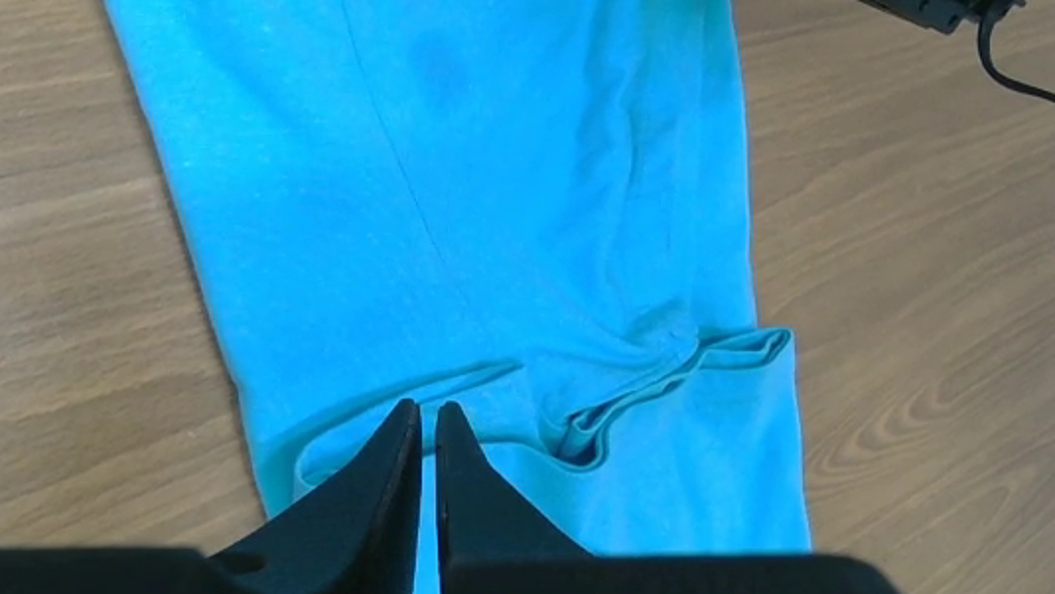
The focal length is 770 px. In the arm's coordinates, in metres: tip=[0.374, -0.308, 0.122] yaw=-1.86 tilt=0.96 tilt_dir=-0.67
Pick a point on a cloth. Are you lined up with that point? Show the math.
Cloth: pixel (434, 66)
Going straight down, the gripper lands at: (290, 379)
Gap right in the image ~ 0.047 m
Gap up in the image ~ 0.102 m
Image right, in the arm's axes = (cos(yaw), sin(yaw)) = (cos(-1.86), sin(-1.86)) = (-0.285, -0.958)
Image up, in the arm's axes = (-sin(yaw), cos(yaw)) = (0.958, -0.285)
Move = gap right * image right + gap up * image up = 0.047 * (-0.285, -0.958) + 0.102 * (0.958, -0.285) = (0.084, -0.074) m
New position = tip + move = (0.374, -0.308) + (0.084, -0.074) = (0.458, -0.382) m
Length of the move = sqrt(0.084**2 + (-0.074)**2) = 0.112 m
Lined up (within 0.02 m)? 0.112 >= 0.02, so no
